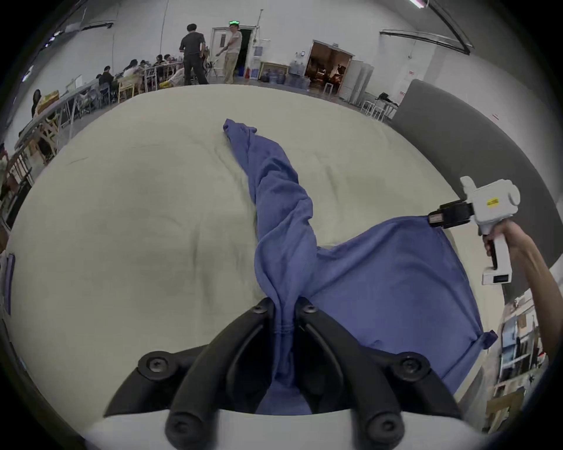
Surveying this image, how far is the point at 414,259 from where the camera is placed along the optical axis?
197 millimetres

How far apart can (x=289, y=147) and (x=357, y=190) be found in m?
0.165

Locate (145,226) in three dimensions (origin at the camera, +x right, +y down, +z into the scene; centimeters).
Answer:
(-16.9, 0.1, 16.2)

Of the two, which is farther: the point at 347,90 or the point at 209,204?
the point at 347,90

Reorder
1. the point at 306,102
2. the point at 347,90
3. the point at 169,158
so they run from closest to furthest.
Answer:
the point at 169,158
the point at 306,102
the point at 347,90

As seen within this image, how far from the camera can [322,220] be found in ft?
0.741

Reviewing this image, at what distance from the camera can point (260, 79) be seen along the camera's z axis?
4201 millimetres

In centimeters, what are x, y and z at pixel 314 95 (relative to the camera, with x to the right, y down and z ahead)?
(104.1, -410.8, 416.7)

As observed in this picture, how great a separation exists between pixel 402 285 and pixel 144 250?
0.320m

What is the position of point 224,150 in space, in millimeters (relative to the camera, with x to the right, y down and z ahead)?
(-107, -141, 281)

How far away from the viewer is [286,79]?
416.9cm

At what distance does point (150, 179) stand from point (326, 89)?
26.392ft

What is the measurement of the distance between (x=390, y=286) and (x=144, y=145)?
1.698 ft

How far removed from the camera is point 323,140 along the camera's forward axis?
40.0 centimetres

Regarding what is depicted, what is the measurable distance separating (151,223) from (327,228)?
22.9 centimetres

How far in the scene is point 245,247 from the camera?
0.177 m

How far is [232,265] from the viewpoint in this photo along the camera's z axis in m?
0.163

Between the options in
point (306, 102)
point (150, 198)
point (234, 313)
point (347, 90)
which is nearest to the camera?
point (234, 313)

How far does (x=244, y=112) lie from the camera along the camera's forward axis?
42.9 centimetres

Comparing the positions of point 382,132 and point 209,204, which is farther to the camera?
point 382,132

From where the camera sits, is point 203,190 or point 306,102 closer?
point 203,190

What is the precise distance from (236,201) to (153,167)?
17.8cm

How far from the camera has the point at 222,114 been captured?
402 millimetres
